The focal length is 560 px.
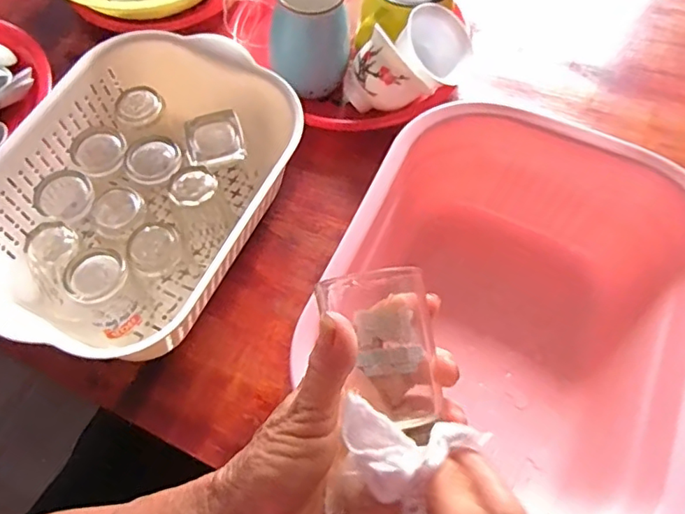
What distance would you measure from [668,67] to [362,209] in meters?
0.425

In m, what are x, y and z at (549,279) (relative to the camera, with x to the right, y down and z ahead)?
(0.173, 0.018, 0.517)

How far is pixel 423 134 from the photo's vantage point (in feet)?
1.487

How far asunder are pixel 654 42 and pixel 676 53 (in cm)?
2.5

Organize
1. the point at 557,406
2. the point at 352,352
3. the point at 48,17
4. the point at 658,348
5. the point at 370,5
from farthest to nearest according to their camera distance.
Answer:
the point at 48,17, the point at 370,5, the point at 557,406, the point at 658,348, the point at 352,352

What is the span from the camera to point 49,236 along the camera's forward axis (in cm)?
42.5

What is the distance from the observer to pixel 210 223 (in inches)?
20.00

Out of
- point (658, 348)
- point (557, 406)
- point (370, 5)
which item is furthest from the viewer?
point (370, 5)

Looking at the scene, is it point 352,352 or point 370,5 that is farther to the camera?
point 370,5

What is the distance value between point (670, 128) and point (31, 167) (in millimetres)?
616

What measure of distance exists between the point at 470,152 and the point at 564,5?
31.3cm

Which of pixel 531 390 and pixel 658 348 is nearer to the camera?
pixel 658 348

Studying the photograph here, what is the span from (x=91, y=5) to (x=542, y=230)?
51.2 centimetres

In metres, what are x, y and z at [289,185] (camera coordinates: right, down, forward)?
(-0.055, -0.072, 0.552)

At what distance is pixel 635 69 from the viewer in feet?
2.095

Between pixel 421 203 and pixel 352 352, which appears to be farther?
pixel 421 203

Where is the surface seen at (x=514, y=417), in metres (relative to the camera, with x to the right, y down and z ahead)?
(0.130, 0.125, 0.473)

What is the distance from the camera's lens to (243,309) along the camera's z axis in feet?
1.626

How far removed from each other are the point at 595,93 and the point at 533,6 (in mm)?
140

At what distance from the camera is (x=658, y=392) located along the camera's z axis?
39.9 centimetres

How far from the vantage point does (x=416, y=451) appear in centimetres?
25.4

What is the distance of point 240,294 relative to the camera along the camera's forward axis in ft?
1.648

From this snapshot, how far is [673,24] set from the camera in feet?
2.184
